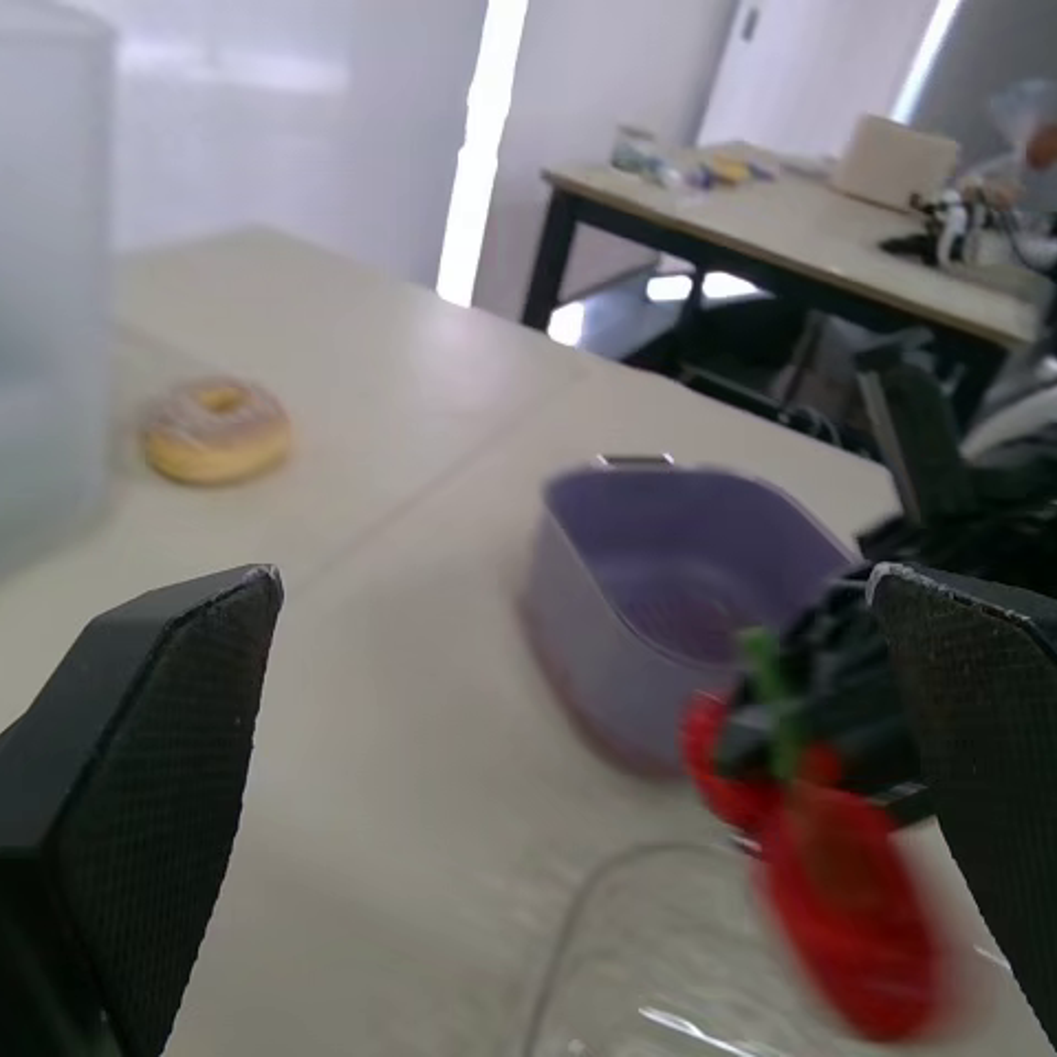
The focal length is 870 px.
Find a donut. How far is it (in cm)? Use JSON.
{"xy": [221, 430], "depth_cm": 47.7}
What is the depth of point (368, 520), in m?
0.485
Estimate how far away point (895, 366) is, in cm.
16.5
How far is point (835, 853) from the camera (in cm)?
11.6
